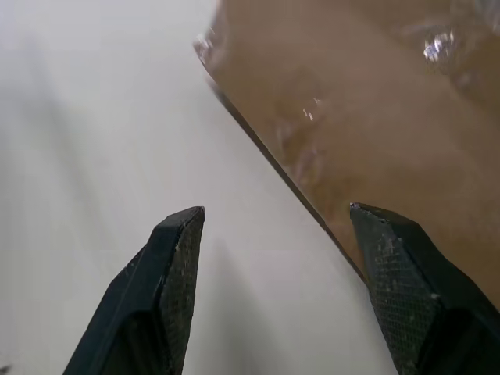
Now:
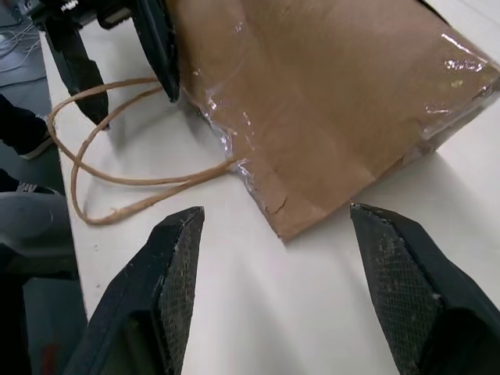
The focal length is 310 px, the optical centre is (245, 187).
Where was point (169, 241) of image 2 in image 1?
on the gripper
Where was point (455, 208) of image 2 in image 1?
out of view
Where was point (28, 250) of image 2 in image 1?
out of view
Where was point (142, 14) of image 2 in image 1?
out of view
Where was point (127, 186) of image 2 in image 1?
out of view
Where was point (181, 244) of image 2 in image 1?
on the gripper
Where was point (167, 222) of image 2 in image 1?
on the gripper
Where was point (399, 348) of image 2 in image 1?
on the gripper
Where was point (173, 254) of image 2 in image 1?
on the gripper
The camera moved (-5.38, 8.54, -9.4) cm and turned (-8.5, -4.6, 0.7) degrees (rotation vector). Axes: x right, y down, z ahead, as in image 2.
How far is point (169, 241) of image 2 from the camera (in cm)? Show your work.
Same point in image 1: it moves with the camera, so can't triangulate
Depth by eye ≈ 7.3 cm
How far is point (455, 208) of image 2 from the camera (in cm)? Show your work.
Same point in image 1: out of view, so can't triangulate
Depth by eye ≈ 17.4 cm
